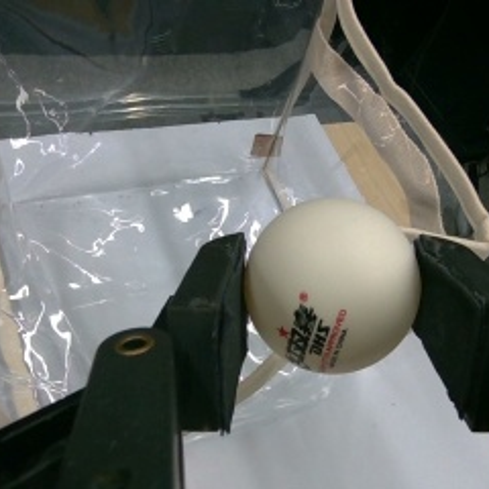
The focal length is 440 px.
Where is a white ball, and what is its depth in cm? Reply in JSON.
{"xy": [333, 282], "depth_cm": 7.3}
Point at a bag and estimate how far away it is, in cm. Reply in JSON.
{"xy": [117, 129], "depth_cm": 40.2}
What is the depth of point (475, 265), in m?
0.08
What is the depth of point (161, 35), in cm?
31.2
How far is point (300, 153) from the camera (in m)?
0.47
